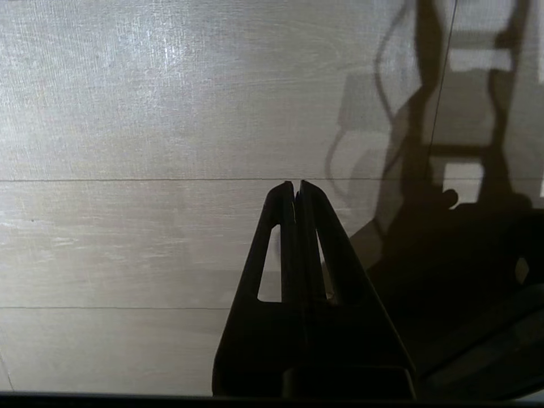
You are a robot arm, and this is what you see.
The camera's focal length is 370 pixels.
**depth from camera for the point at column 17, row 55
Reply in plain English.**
It's about 393 millimetres away.

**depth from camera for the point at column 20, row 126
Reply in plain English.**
It's about 424 millimetres away.

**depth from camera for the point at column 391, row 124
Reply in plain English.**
It's about 426 millimetres away.

